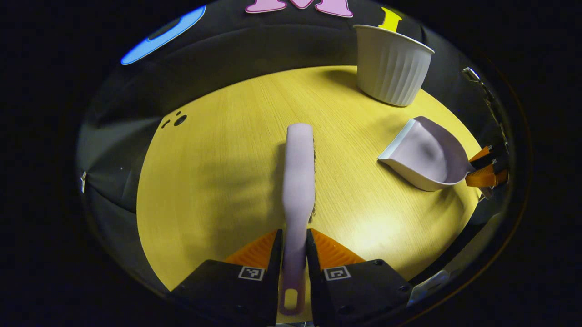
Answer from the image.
Say the depth of the yellow tabletop at pixel (377, 231).
Answer: 5.3 inches
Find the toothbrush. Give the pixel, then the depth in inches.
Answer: not in this picture
